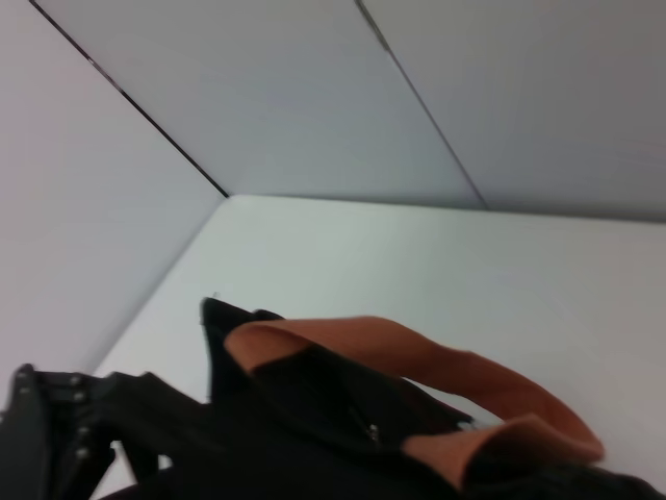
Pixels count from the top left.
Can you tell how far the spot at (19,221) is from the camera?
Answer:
Depth: 685 millimeters.
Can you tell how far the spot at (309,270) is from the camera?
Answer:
Depth: 631 millimeters.
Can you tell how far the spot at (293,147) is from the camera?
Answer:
Depth: 643 millimeters.
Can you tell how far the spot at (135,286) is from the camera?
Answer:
Depth: 786 millimeters.
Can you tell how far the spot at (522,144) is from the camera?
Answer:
Depth: 459 millimeters.
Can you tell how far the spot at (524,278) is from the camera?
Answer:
Depth: 472 millimeters.
